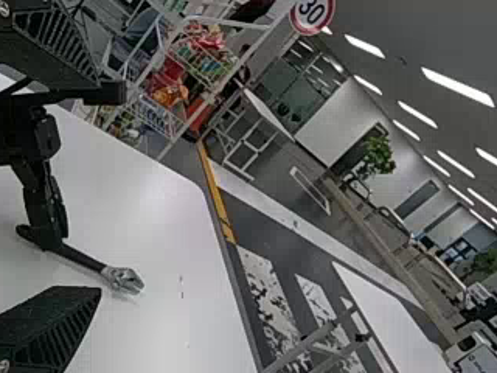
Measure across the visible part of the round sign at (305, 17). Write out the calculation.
Physical size ≈ 39.5 cm
Edges: (289, 17), (331, 17)
Size in the image = 331 - 289 = 42 px
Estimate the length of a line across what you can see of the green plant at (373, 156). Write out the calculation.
Physical size ≈ 71.0 cm
Edges: (369, 139), (377, 173)
Size in the image = √((377 - 369)² + (173 - 139)²) = 35 px
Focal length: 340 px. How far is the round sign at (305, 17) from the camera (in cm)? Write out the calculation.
Depth = focal length × physical size / size in the image = 340 × 39.5 / 42 = 319.8 cm
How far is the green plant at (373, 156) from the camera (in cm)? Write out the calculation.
Depth = focal length × physical size / size in the image = 340 × 71.0 / 35 = 689.7 cm
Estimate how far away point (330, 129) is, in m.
6.815
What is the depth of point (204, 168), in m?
3.350
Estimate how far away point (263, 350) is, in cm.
187.0
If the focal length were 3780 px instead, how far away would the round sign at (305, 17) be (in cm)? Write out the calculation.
Depth = focal length × physical size / size in the image = 3780 × 39.5 / 42 = 3555.0 cm
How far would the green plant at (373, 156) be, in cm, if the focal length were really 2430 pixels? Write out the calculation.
Depth = focal length × physical size / size in the image = 2430 × 71.0 / 35 = 4929.4 cm
